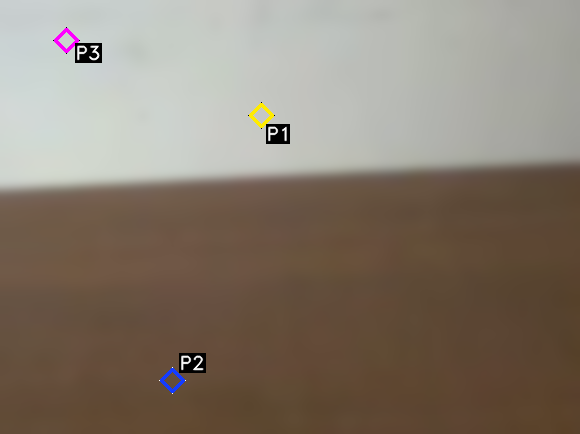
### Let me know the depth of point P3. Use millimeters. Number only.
588

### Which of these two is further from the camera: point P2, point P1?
point P1

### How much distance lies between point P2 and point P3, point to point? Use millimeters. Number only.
289

